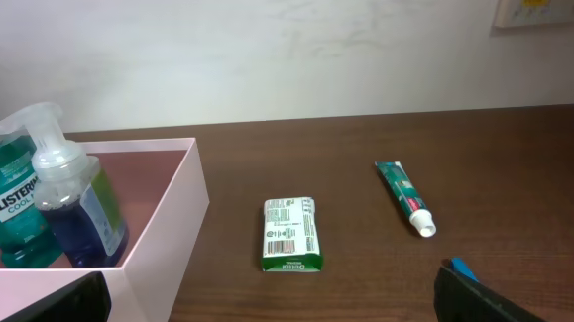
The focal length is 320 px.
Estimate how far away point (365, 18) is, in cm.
51.7
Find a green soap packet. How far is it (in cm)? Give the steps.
Position in the image: (290, 255)
Edge pixels: (264, 234), (316, 234)
Apparent size = 316 - 264 = 52 px
True size: about 5.1 cm
Depth = focal length * true size / apparent size = 320 * 5.1 / 52 = 31.4 cm
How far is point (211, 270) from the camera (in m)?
0.318
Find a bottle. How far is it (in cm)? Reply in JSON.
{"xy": [74, 197], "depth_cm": 30.7}
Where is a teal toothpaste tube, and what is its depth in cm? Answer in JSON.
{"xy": [390, 167], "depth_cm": 42.0}
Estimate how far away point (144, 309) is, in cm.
23.2
